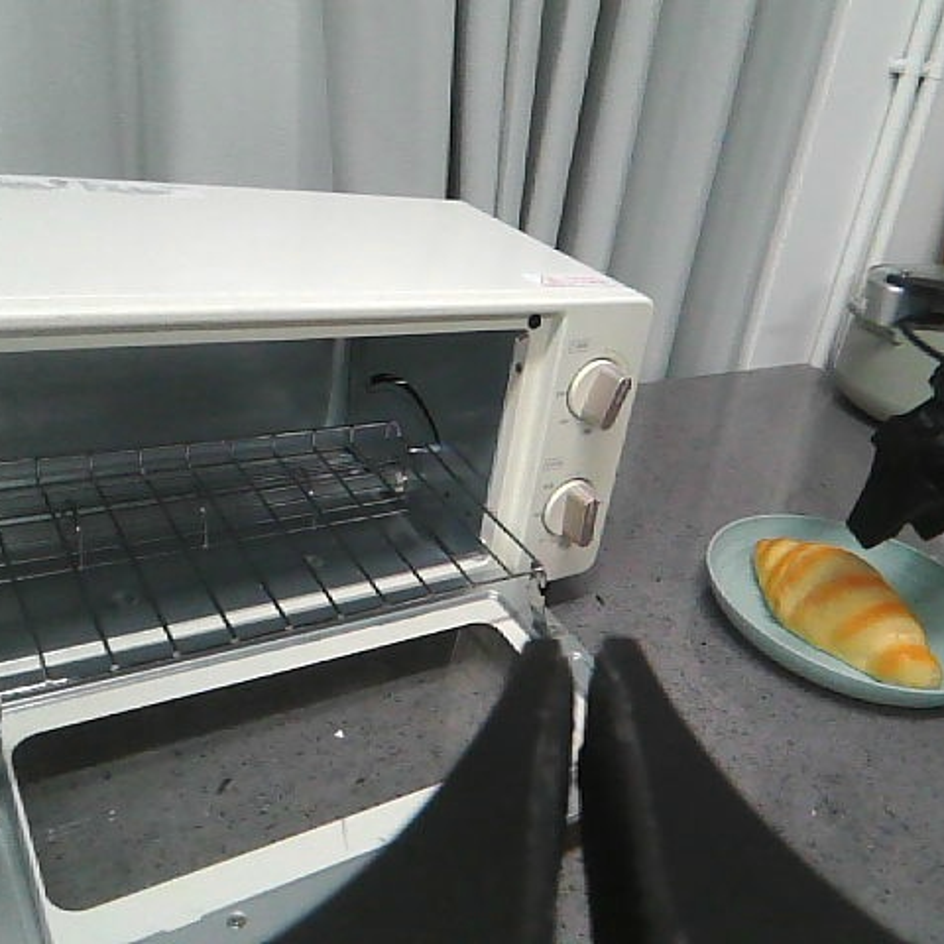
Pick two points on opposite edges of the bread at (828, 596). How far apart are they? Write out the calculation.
Physical size ≈ 13.1 cm
Opposite edges: (754, 555), (935, 656)
Size in the image = √((935 - 754)² + (656 - 555)²) = 207 px
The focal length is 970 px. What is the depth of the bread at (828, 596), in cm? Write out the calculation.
Distance from the camera = focal length × physical size / size in the image = 970 × 13.1 / 207 = 61.4 cm
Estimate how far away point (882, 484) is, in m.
0.567
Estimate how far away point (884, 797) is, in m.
0.504
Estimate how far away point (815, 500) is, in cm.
81.6
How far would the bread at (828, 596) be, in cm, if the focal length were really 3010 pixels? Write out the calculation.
Distance from the camera = focal length × physical size / size in the image = 3010 × 13.1 / 207 = 190.5 cm
